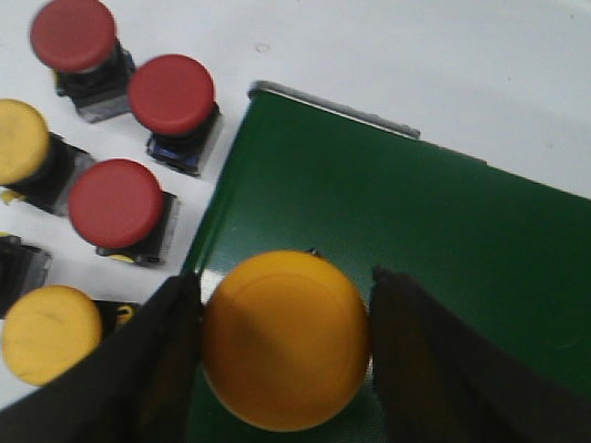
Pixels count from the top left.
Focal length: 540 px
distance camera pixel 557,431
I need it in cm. approx. 6.6 cm
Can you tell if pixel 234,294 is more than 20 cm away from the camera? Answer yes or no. no
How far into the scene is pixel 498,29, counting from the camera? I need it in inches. approx. 13.2 in
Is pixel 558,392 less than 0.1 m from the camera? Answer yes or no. yes
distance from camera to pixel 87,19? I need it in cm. approx. 23.8 cm
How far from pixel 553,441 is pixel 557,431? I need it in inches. approx. 0.1 in
